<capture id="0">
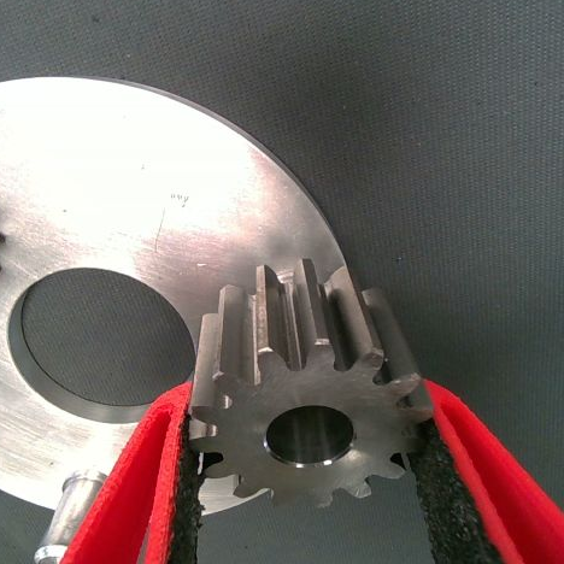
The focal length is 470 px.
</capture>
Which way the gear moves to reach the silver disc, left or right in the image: left.
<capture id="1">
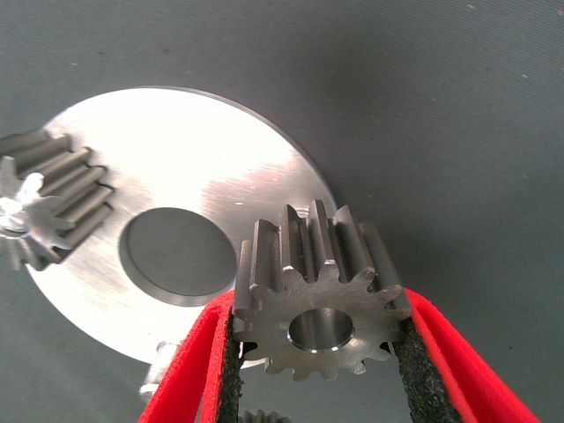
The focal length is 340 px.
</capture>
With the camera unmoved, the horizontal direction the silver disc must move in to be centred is right.
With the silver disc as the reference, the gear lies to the right in the picture.
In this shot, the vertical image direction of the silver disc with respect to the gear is up.
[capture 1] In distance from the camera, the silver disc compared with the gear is farther.
